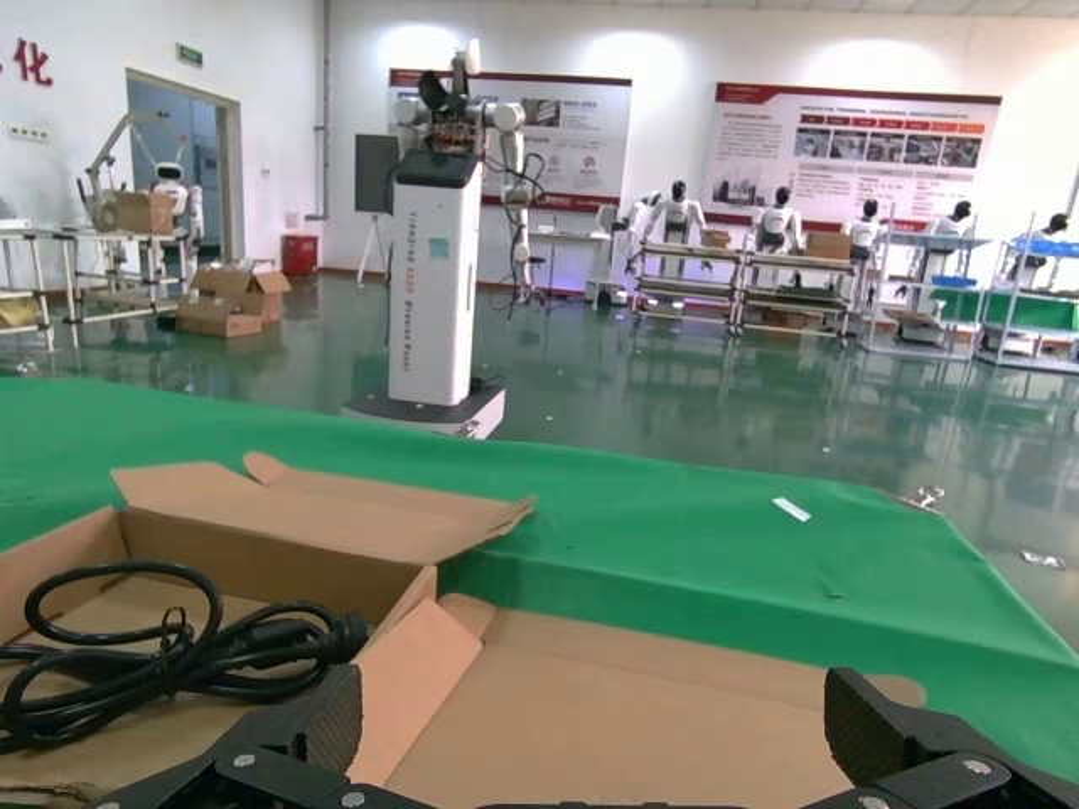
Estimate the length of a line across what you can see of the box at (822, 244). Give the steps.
Real size ≈ 37.0 cm
Edge pixels: (807, 243), (851, 248)
Size in the image = √((851 − 807)² + (248 − 243)²) = 44 px
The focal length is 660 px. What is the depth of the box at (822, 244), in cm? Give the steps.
Distance from the camera = focal length × real size ÷ size in the image = 660 × 37.0 ÷ 44 = 555.0 cm
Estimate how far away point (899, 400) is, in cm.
428.8
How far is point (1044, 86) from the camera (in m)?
5.719
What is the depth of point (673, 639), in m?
0.452
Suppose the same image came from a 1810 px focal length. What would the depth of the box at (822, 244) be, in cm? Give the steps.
Distance from the camera = focal length × real size ÷ size in the image = 1810 × 37.0 ÷ 44 = 1522.0 cm
